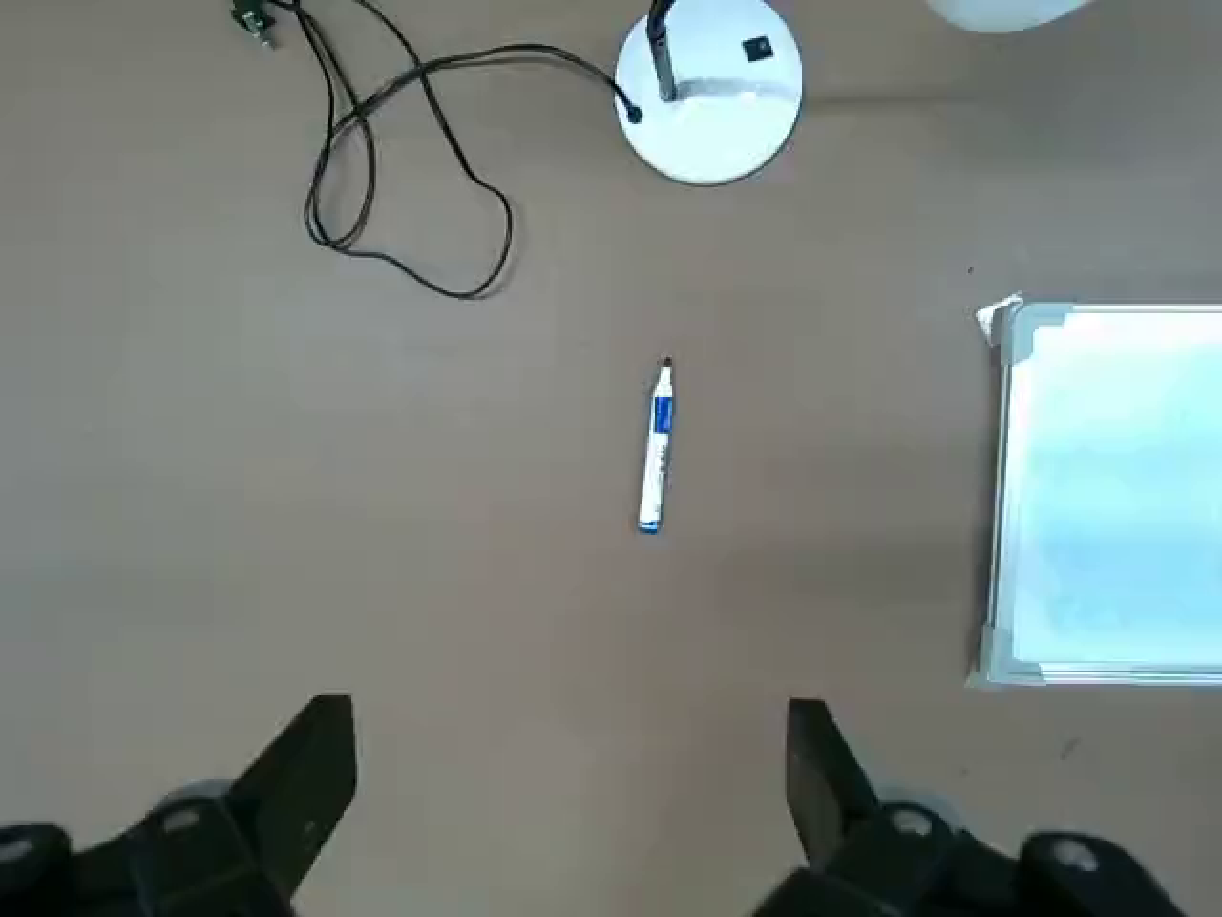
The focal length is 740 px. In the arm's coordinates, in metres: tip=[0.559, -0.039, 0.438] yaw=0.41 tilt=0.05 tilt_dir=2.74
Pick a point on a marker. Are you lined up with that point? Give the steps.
Marker: pixel (655, 442)
Where the gripper would land: (631, 481)
Gap right in the image ≈ 0.019 m
Gap up in the image ≈ 0.032 m
Image right, in the arm's axes = (cos(yaw), sin(yaw)) = (cos(0.41), sin(0.41)) = (0.917, 0.399)
Image up, in the arm's axes = (-sin(yaw), cos(yaw)) = (-0.399, 0.917)
Move = gap right × image right + gap up × image up = 0.019 × (0.917, 0.399) + 0.032 × (-0.399, 0.917) = (0.005, 0.037) m
Target = tip + move = (0.559, -0.039) + (0.005, 0.037) = (0.564, -0.002) m
Distance to move = √(0.005² + 0.037²) = 0.037 m
Lined up (within 0.02 m)? 0.037 ≥ 0.02, so no
